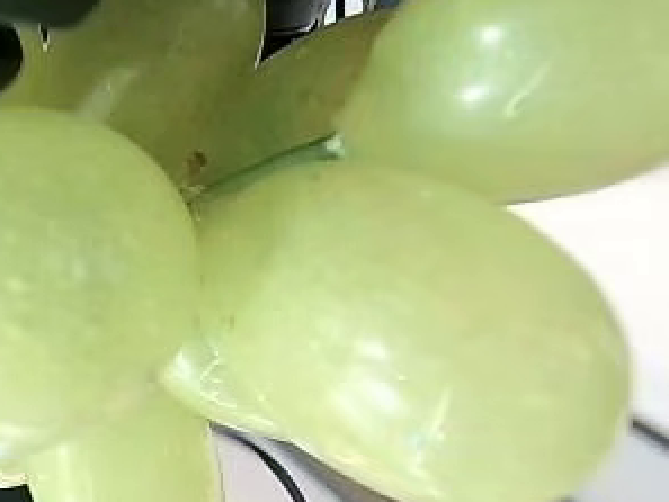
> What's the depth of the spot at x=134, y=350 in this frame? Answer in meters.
0.058 meters
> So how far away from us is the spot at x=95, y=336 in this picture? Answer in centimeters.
5.5 centimeters
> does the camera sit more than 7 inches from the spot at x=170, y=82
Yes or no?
No
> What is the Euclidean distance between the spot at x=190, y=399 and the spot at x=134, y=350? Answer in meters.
0.014 meters
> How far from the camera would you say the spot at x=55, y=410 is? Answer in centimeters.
5.6 centimeters
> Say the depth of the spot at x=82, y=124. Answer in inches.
2.3 inches
